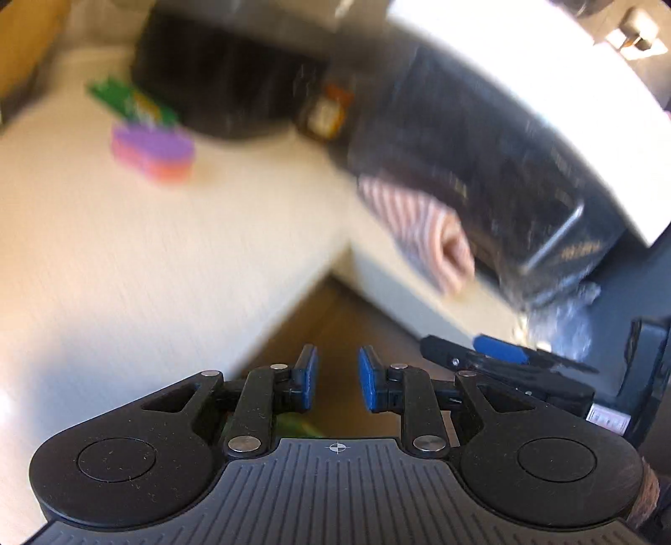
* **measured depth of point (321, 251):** 0.33 meters
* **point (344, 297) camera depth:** 0.45 meters
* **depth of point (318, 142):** 0.57 meters
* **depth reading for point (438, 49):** 0.35 meters
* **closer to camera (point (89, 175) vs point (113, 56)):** point (89, 175)
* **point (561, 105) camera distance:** 0.31 meters
